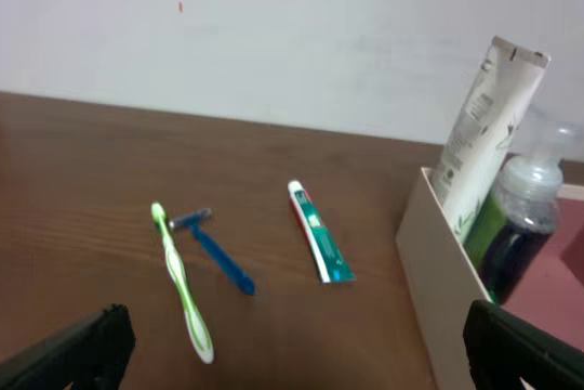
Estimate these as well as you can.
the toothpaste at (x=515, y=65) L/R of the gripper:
right
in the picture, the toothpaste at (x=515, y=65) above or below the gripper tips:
above
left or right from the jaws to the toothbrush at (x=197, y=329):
left
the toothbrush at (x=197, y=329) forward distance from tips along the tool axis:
11.7cm
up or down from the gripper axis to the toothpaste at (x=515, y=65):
up
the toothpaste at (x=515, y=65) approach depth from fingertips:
18.7cm
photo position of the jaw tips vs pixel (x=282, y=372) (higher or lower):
higher
